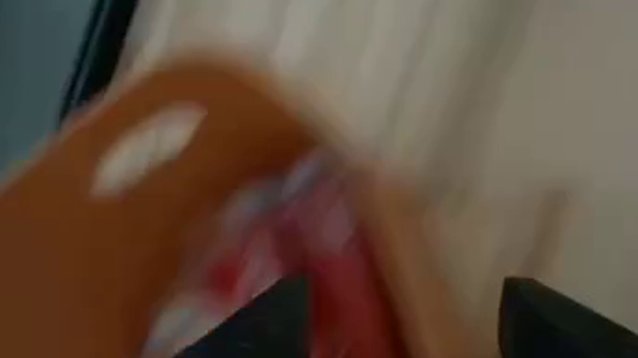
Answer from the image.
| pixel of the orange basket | 41,290 |
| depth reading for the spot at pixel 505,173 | 0.270 metres |
